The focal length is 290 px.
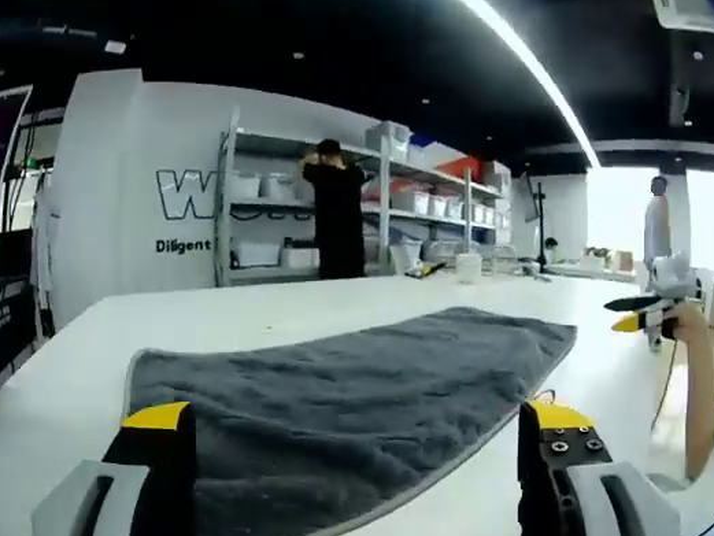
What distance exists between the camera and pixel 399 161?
9.655 feet

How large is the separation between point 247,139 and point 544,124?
416.8cm

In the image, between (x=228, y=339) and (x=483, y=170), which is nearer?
(x=228, y=339)

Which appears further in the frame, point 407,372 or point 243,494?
point 407,372

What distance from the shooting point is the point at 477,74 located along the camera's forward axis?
8.102 feet

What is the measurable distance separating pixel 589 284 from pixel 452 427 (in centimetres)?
157.0

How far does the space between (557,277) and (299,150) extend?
2400mm

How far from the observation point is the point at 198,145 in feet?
7.439

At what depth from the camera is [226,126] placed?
7.920 ft

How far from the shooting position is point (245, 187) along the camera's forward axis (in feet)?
7.149

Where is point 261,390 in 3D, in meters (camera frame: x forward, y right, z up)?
(0.277, -0.102, -0.128)

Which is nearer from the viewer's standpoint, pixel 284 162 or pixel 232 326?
pixel 232 326

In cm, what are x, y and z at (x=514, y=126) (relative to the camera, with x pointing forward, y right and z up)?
(363.3, 242.9, 220.8)

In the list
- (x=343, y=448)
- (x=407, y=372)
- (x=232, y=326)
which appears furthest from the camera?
(x=232, y=326)

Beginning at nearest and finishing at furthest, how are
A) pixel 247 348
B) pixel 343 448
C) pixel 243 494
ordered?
pixel 243 494, pixel 343 448, pixel 247 348

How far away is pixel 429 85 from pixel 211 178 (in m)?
2.524

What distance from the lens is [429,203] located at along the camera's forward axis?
3274mm

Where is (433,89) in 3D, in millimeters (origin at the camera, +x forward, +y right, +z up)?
(2837, 888, 2077)

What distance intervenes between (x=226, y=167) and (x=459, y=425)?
218.1cm

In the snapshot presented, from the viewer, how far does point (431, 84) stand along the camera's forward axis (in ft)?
8.954

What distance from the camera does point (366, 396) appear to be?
0.268 metres

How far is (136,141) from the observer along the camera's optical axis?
187.3 centimetres

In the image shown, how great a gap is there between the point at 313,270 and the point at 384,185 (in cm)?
106.0
